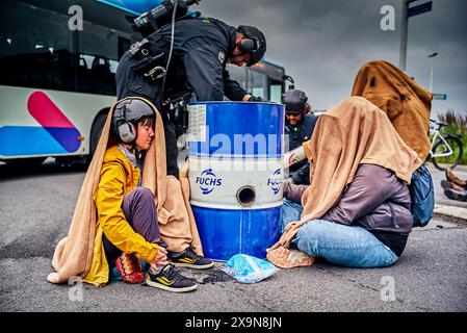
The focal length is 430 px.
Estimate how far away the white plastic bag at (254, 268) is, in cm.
273.0
